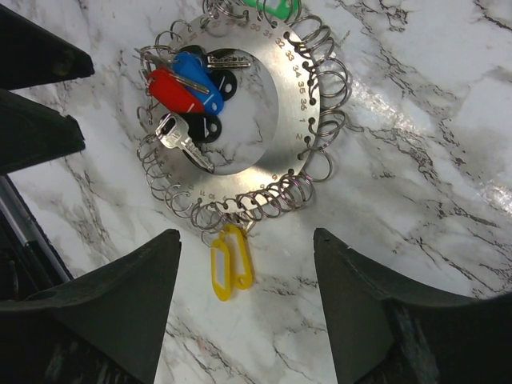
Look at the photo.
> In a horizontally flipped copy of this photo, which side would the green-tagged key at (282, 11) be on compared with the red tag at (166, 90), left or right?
Left
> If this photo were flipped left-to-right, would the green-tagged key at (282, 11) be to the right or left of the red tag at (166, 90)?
Left
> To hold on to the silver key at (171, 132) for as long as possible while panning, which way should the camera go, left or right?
Left
